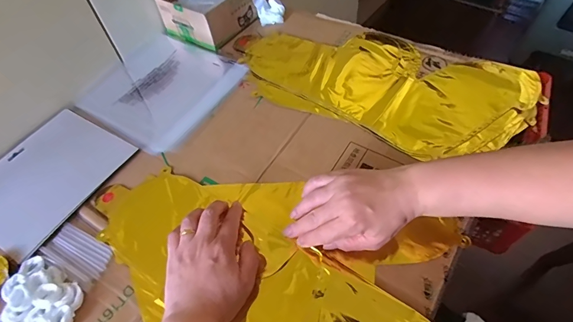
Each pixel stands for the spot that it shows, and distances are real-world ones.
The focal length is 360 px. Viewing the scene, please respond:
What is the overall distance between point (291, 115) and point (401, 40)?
24.7cm

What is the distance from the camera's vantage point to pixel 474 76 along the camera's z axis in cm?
54.4

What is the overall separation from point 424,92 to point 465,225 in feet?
0.70

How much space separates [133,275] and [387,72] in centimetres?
45.3

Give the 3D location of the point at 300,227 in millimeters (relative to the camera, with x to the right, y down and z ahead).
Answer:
(15, 74, 395)

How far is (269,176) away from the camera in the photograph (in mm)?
471

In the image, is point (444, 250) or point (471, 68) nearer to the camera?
point (444, 250)

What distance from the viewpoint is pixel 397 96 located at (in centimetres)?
53.0

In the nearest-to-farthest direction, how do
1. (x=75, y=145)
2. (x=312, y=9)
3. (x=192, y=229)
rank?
(x=192, y=229) → (x=75, y=145) → (x=312, y=9)

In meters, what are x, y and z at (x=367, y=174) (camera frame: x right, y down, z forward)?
(0.086, 0.015, 0.379)

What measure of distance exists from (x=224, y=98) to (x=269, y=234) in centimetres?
24.5

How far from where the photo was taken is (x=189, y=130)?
528 mm

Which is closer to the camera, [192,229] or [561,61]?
[192,229]

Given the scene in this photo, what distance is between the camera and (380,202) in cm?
35.7

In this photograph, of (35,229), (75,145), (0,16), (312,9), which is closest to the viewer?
(35,229)

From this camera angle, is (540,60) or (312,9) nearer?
(312,9)

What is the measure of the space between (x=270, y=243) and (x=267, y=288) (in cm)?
5.0

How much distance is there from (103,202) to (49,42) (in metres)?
0.39

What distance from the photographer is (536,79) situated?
1.738 ft

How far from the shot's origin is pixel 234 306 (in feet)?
1.13

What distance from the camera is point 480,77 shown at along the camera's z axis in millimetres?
540

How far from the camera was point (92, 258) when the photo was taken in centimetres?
41.6

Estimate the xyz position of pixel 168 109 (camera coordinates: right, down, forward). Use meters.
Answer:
(-0.183, -0.079, 0.553)
